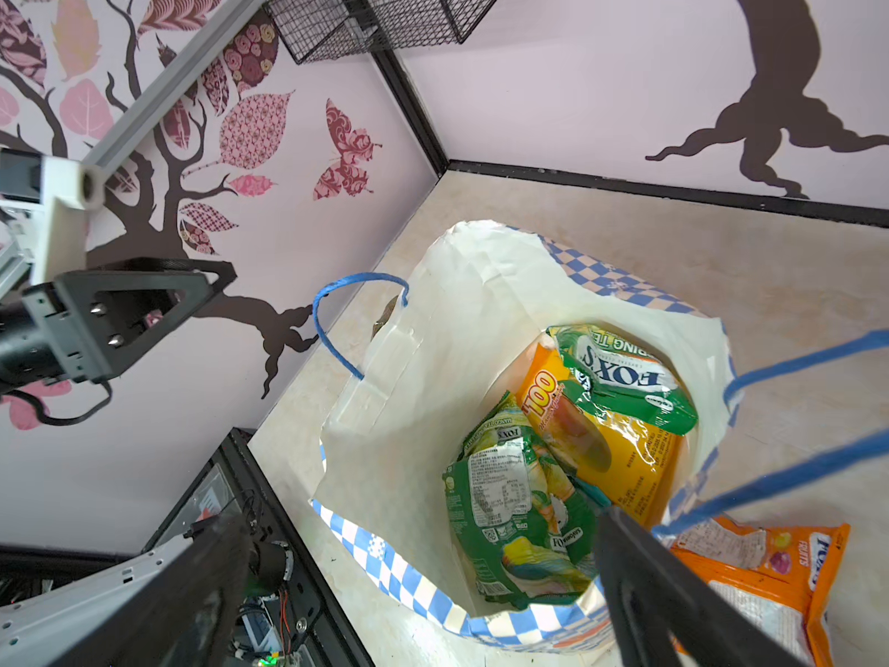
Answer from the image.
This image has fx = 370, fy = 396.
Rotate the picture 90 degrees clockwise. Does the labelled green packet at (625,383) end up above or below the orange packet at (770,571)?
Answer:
above
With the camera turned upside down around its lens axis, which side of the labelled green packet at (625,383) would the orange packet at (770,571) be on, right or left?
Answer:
left
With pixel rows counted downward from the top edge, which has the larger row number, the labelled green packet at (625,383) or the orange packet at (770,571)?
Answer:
the orange packet
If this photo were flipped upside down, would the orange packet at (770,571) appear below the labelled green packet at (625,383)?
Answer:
no
